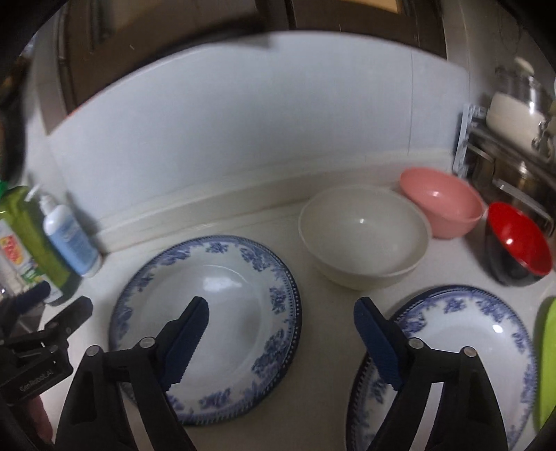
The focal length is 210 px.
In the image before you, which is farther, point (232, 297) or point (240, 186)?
point (240, 186)

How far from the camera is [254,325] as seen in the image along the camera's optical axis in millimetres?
182

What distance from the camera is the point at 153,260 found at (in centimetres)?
24.3

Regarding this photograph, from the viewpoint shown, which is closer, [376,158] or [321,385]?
[321,385]

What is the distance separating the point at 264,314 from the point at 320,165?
214 millimetres

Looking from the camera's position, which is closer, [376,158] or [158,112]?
[158,112]

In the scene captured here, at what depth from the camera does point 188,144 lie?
23.7cm

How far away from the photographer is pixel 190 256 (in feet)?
0.818

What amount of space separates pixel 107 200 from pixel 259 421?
0.347 m

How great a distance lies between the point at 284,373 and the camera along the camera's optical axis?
0.138m

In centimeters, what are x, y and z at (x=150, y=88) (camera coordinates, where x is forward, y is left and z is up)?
(17.5, 15.6, 18.0)

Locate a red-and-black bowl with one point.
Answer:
(517,243)

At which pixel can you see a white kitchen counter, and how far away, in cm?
[321,312], 18.4 cm

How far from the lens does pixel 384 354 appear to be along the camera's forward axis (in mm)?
69

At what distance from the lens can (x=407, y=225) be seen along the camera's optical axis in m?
0.198

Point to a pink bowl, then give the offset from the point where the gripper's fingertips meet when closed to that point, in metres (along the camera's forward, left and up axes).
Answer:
(439, 205), offset (0.116, -0.228, 0.085)

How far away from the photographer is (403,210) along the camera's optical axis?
8.02 inches

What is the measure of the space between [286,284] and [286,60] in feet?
0.841

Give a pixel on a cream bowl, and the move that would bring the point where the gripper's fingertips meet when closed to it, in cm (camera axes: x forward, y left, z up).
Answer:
(363, 236), offset (10.7, -9.5, 3.9)

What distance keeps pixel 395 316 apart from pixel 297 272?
0.355ft

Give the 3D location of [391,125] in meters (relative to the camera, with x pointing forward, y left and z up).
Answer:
(0.269, -0.173, 0.176)
